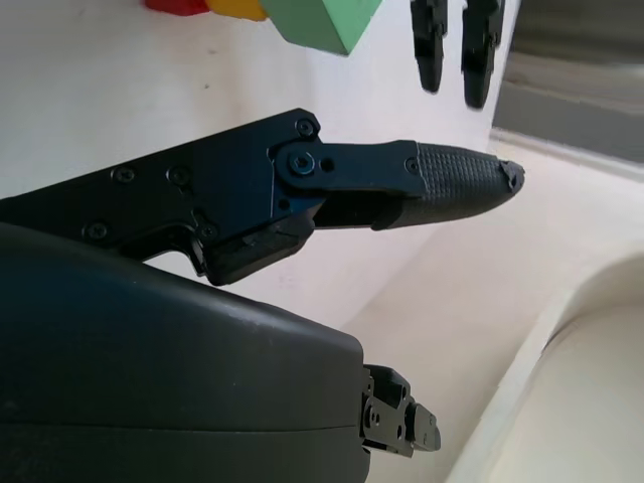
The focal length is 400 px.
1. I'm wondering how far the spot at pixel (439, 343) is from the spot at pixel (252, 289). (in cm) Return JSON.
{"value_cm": 60.4}
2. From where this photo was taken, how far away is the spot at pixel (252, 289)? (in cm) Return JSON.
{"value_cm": 45.9}
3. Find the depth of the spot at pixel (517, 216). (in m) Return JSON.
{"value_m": 1.190}
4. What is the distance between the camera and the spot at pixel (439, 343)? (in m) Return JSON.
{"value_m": 0.920}
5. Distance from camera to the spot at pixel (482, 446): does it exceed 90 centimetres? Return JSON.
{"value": false}
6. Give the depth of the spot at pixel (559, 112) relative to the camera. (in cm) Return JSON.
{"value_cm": 175.8}
